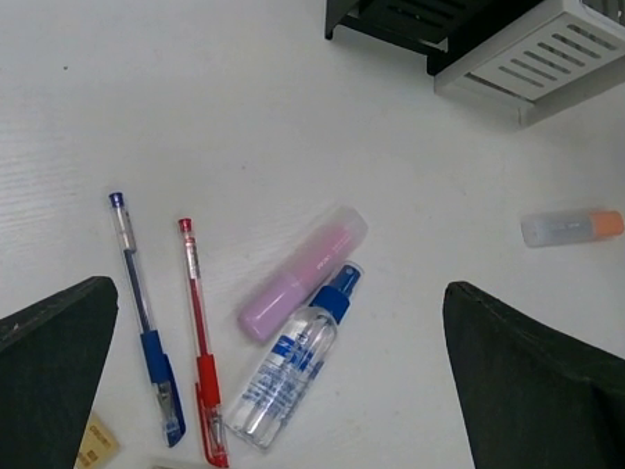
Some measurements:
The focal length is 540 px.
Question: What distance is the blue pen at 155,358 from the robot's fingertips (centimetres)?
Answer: 18.0 cm

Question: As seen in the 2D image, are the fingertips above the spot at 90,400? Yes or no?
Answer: yes

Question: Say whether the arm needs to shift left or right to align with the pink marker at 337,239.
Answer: right

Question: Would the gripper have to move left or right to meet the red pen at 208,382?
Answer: left

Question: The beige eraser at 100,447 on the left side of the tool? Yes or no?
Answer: yes

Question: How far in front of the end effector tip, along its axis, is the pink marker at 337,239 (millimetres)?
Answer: 145 mm

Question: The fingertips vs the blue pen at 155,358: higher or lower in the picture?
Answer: higher

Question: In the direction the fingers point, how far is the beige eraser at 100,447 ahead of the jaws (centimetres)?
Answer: 0.7 cm

